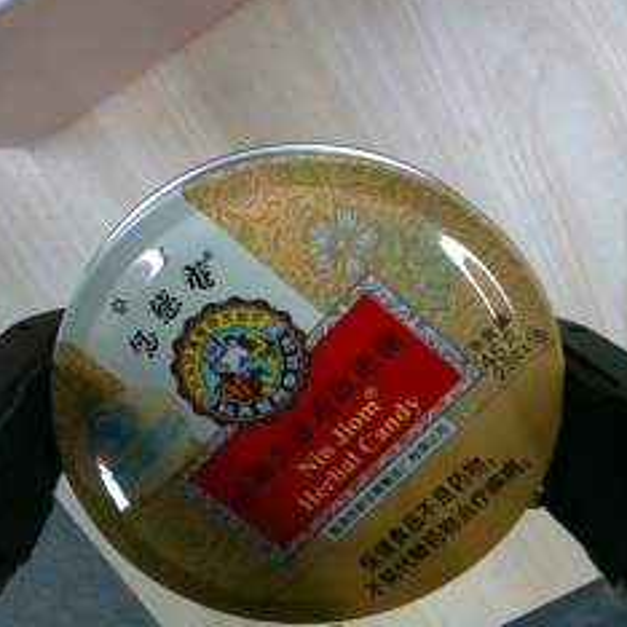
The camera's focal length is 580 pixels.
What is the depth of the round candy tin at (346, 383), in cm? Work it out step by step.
True span ≈ 6.1 cm
Endpoints: (54, 383), (561, 383)
Span in pixels = 561 − 54 = 507 px
Depth = focal length × true span / span in pixels = 580 × 6.1 / 507 = 7.0 cm
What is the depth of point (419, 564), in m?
0.075
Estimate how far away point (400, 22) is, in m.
0.204
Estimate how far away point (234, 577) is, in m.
0.076
